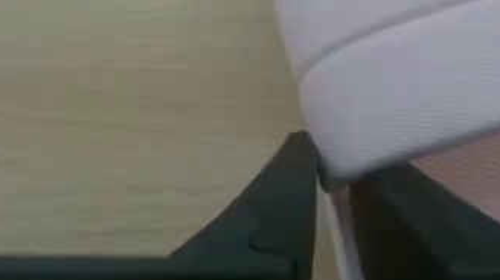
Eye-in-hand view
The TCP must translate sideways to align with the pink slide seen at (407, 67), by 0.5 in right.
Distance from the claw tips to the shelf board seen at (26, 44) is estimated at 5.0 in.
